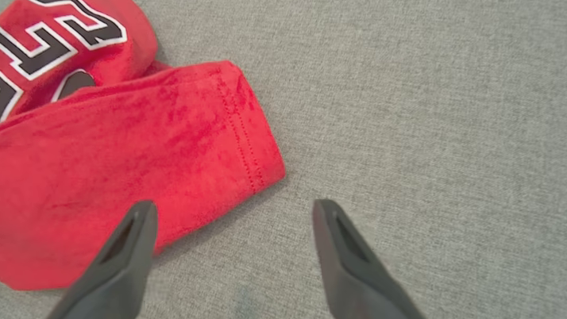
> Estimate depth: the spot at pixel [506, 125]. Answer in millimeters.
That's 200 millimeters.
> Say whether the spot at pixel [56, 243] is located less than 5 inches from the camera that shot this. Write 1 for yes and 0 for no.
0
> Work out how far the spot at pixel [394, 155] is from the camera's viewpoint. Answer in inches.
Approximately 7.9 inches.
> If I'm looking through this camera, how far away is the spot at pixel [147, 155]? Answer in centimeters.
About 18.0 centimeters.
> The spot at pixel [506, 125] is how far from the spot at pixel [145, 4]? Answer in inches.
9.5 inches
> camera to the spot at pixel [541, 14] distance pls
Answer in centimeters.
I'd estimate 22.7 centimeters.
